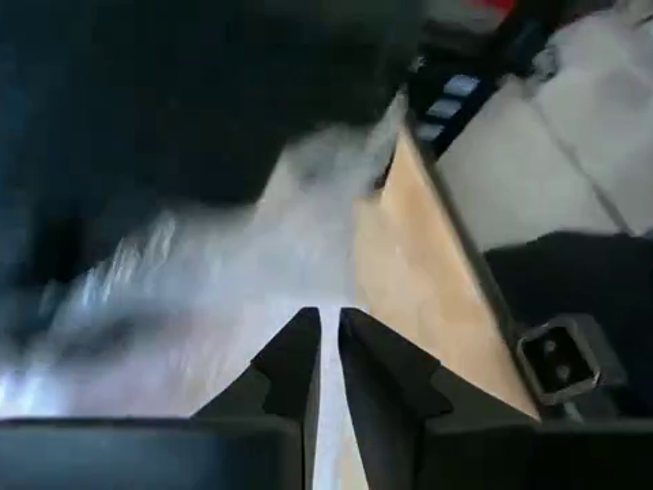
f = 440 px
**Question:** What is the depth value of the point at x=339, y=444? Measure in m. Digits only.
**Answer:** 0.243

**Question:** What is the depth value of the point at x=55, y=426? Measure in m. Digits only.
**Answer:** 0.033

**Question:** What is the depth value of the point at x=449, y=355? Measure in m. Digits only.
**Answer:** 0.318

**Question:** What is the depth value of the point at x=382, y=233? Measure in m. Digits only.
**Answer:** 0.373

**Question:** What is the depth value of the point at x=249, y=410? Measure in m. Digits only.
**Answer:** 0.058

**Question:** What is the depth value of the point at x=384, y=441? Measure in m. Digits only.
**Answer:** 0.073

